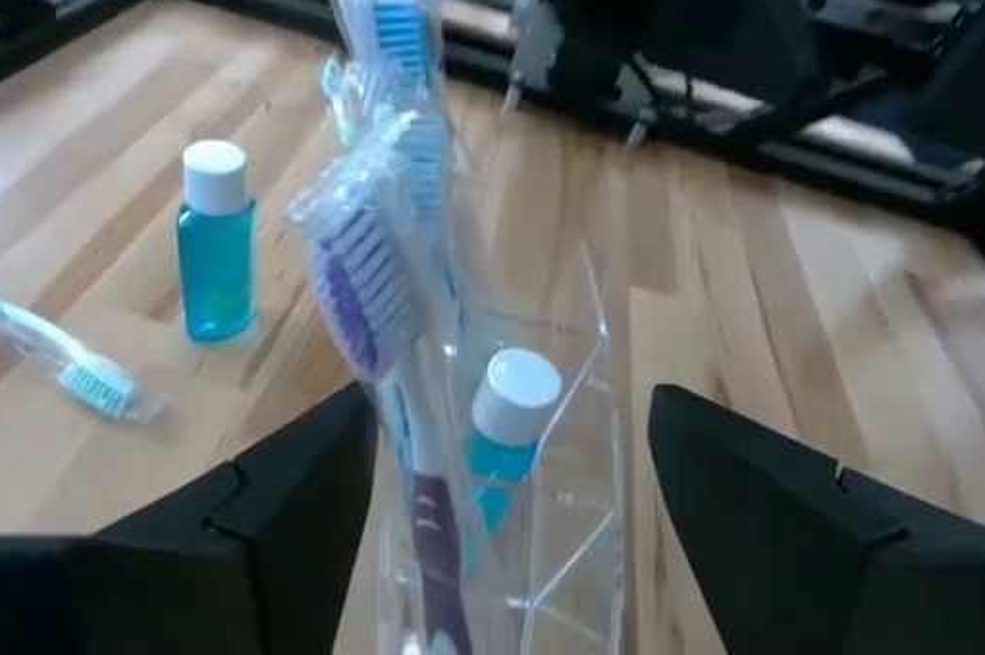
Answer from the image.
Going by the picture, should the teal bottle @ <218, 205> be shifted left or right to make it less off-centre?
right
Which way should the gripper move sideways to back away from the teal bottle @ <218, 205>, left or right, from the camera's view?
right
